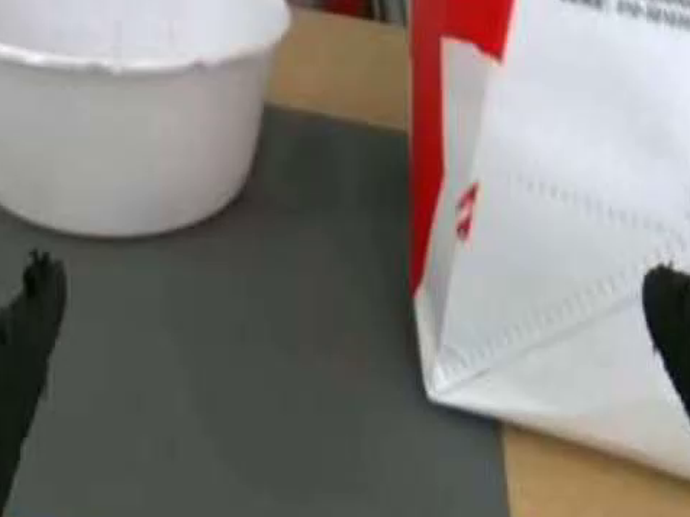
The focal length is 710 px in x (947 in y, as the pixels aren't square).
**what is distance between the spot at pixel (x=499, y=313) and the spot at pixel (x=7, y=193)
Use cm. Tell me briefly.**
roughly 29.6 centimeters

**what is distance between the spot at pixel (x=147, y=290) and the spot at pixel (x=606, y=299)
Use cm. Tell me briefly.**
roughly 24.8 centimeters

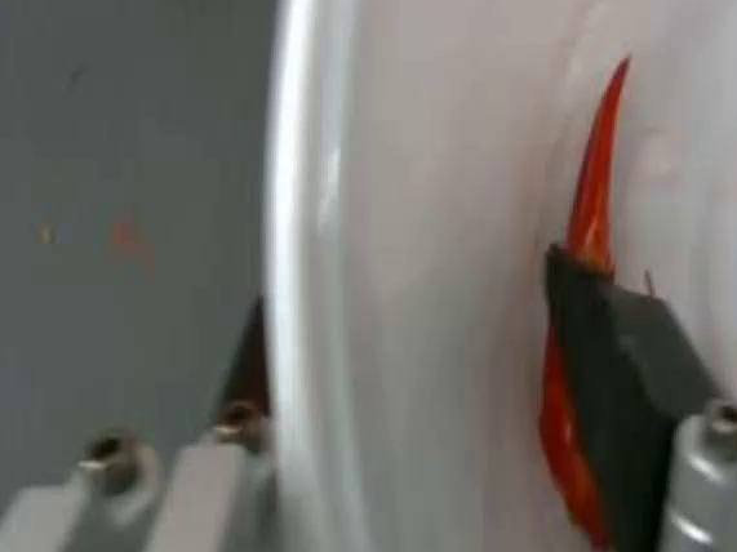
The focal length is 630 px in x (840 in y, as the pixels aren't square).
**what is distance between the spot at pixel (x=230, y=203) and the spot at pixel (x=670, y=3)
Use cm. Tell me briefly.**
roughly 12.0 centimeters

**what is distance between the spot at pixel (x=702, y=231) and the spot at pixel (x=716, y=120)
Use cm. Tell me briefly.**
roughly 2.2 centimeters

